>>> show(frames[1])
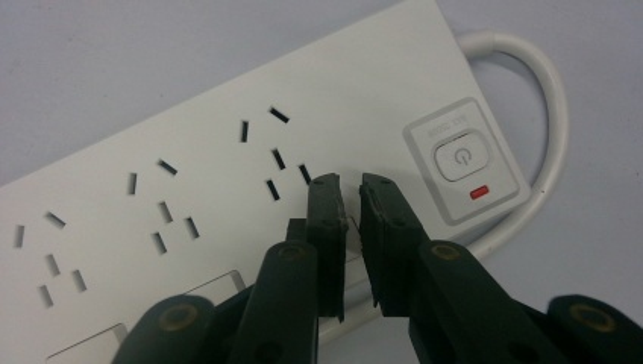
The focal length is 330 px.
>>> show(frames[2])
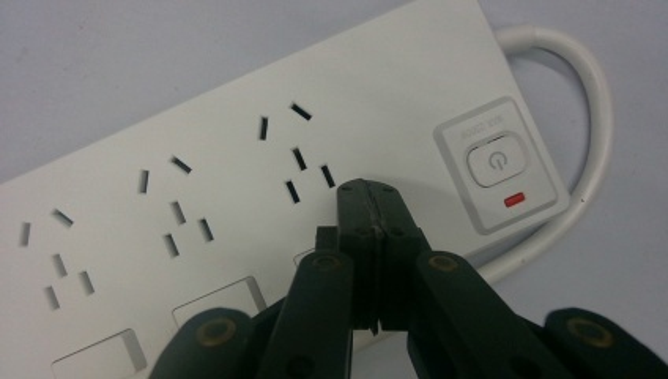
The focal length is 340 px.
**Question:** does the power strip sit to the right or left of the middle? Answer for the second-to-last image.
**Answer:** left

